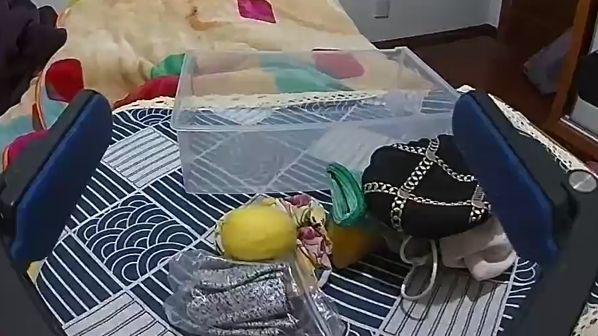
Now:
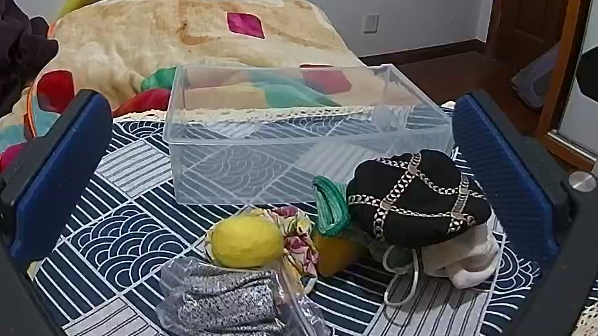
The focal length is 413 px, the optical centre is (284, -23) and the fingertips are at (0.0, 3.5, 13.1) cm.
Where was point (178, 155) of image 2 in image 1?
[188, 143]
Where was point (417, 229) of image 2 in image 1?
[435, 218]
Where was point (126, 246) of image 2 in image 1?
[134, 237]
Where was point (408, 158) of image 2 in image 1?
[425, 144]
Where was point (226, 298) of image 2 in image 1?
[237, 293]
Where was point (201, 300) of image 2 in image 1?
[210, 295]
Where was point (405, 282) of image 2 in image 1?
[422, 273]
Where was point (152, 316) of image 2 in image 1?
[159, 312]
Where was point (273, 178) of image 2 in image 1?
[286, 165]
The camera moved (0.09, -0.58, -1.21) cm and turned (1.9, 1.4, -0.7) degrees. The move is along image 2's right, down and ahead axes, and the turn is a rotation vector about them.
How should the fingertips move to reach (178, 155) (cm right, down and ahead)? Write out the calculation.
Match in image 1: (188, 143)
Lens distortion: too large to triangulate
Depth ≈ 29.9 cm
Right of the camera ≈ -8.4 cm
Down from the camera ≈ 14.1 cm
Offset = (right, down, depth) - fingertips = (-8.4, 14.1, 29.9) - (0.0, 3.5, 13.1) = (-8.4, 10.6, 16.8) cm
If I closed now, would that point be between the fingertips? no
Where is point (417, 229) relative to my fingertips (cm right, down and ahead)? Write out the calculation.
Match in image 1: (435, 218)
Lens distortion: too large to triangulate
Depth ≈ 20.8 cm
Right of the camera ≈ 8.1 cm
Down from the camera ≈ 15.4 cm
Offset = (right, down, depth) - fingertips = (8.1, 15.4, 20.8) - (0.0, 3.5, 13.1) = (8.1, 11.9, 7.7) cm
If I closed now, would that point be between the fingertips? no
